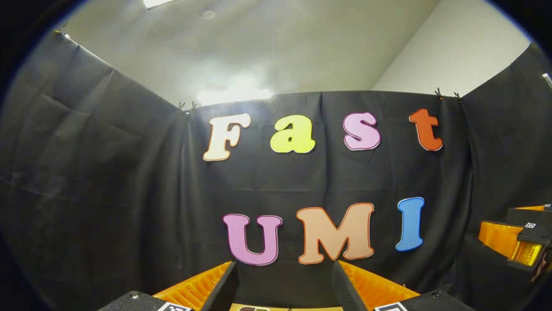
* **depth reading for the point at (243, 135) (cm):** 104.5
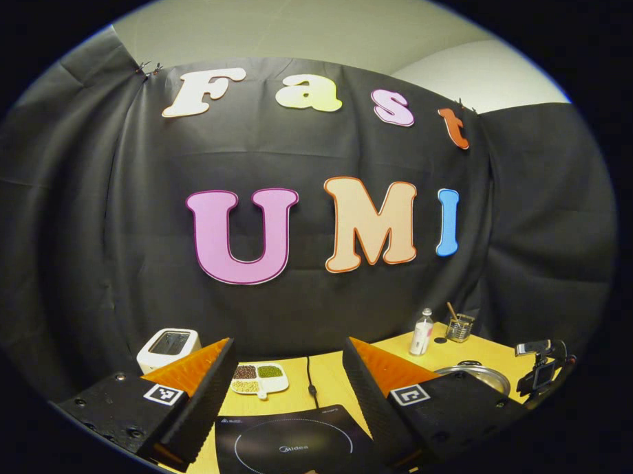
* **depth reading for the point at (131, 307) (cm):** 44.5
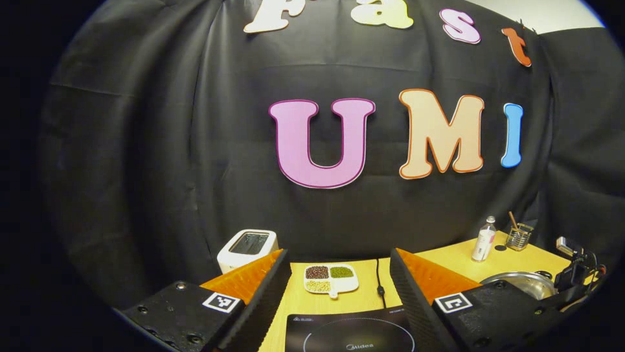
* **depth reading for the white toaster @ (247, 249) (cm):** 48.0
